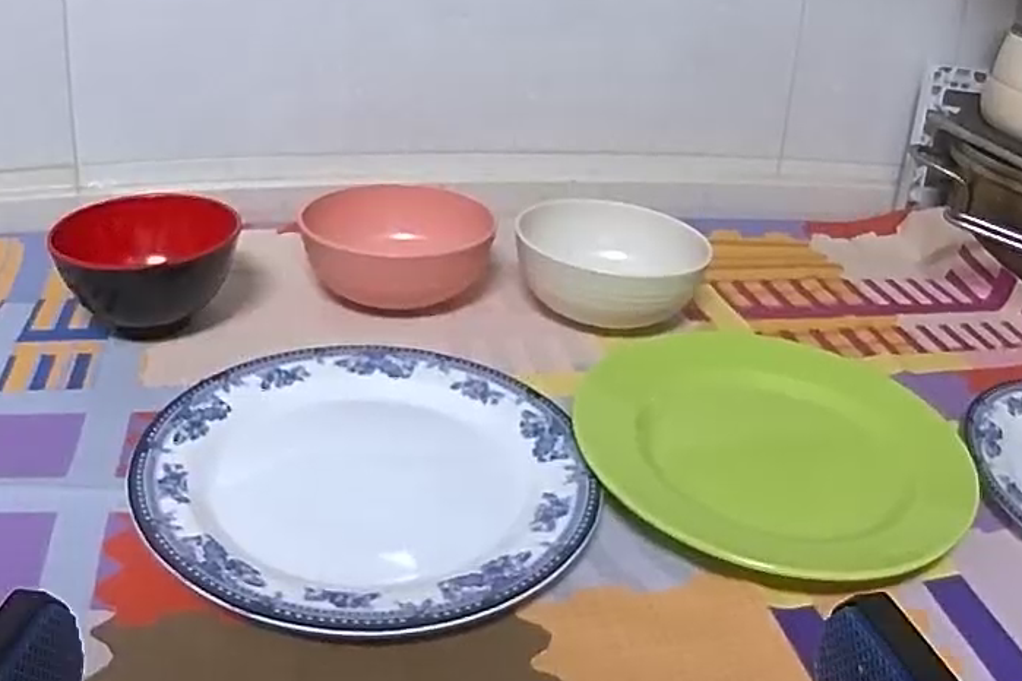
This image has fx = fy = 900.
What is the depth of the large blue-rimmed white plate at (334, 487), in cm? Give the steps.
Physical span ≈ 21.2 cm
Opposite edges: (129, 491), (598, 491)
Span in the image = 598 - 129 = 469 px
Distance = focal length · physical span / span in the image = 900 · 21.2 / 469 = 40.7 cm
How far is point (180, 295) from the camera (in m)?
0.501
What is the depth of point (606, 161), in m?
0.714
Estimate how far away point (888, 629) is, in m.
0.094
